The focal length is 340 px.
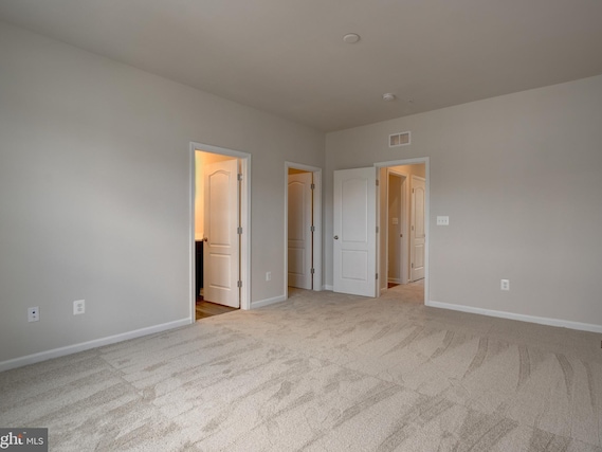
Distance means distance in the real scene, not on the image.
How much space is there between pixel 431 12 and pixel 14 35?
3299 mm

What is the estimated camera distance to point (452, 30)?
2.77 m

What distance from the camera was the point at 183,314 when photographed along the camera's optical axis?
400cm

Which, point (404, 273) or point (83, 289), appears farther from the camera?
point (404, 273)

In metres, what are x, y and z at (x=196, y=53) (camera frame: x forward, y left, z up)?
(3.25, 0.97, 1.61)

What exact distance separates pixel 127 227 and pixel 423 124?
4.04 metres

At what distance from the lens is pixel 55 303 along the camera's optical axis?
3.07 m

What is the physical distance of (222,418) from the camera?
2.08 meters

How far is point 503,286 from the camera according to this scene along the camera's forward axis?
13.8ft

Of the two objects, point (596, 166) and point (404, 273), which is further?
point (404, 273)

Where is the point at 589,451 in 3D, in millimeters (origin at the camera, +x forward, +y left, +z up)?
(1729, -1498, -1167)

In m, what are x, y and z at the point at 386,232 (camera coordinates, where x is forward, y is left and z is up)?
(5.95, -1.50, -0.11)

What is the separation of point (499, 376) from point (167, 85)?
4.21 metres

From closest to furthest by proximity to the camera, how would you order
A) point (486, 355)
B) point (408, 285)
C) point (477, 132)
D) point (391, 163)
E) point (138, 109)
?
point (486, 355)
point (138, 109)
point (477, 132)
point (391, 163)
point (408, 285)

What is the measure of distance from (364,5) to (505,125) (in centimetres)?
270

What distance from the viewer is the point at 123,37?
118 inches

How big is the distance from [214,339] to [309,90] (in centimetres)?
298

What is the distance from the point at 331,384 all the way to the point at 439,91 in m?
3.50

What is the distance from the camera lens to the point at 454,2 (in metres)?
2.42

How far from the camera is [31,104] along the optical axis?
294 cm

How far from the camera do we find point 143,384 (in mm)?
2544

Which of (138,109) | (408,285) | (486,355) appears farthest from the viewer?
(408,285)
